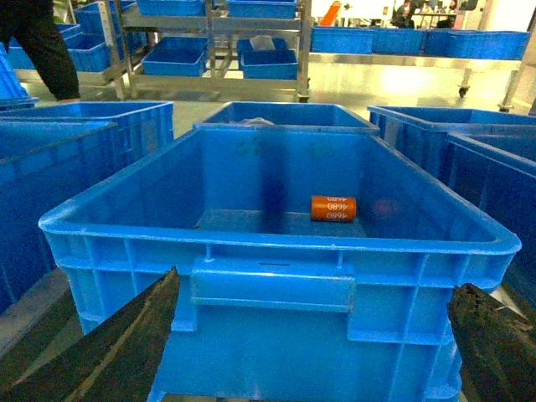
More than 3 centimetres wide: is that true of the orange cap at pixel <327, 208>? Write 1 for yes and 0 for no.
1
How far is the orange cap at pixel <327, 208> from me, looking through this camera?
0.589 metres.
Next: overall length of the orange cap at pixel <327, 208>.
Around 0.079 metres long.
